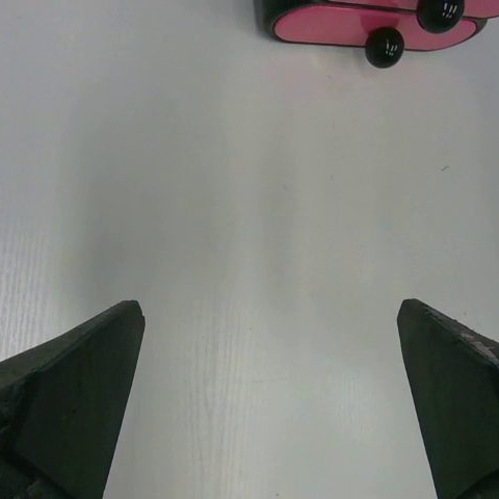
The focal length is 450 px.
Input: Which vertical edge of the picture, left or right, is nearest to the black knob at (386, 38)?
Output: Right
Input: Is the claim 'the black knob is not on the left side of the photo' correct?
Output: Yes
